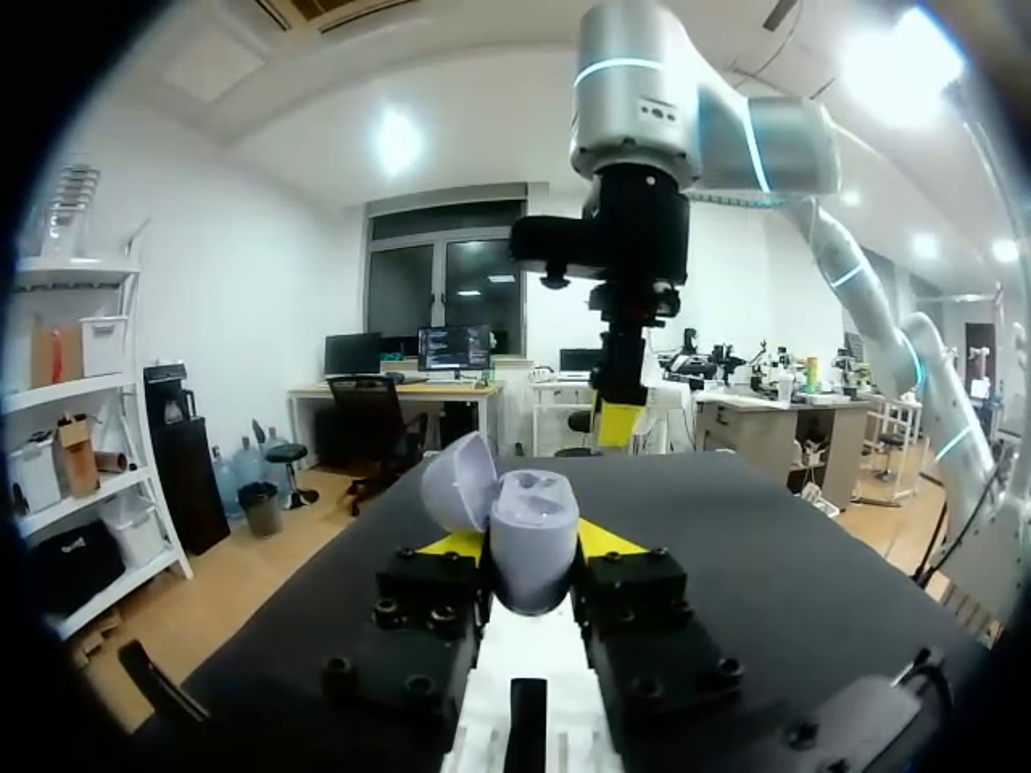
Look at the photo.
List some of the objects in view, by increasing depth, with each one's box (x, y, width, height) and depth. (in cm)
wooden desk: [694, 395, 178, 116], 129.8 cm
trash bin: [237, 482, 47, 56], 136.5 cm
black round stool: [266, 443, 53, 66], 173.5 cm
black office chair: [327, 375, 102, 140], 180.7 cm
black office chair: [554, 409, 48, 48], 214.0 cm
wooden desk: [287, 382, 216, 83], 236.8 cm
computer monitor: [419, 325, 71, 47], 245.2 cm
computer monitor: [324, 333, 56, 44], 249.1 cm
computer monitor: [559, 348, 43, 26], 257.9 cm

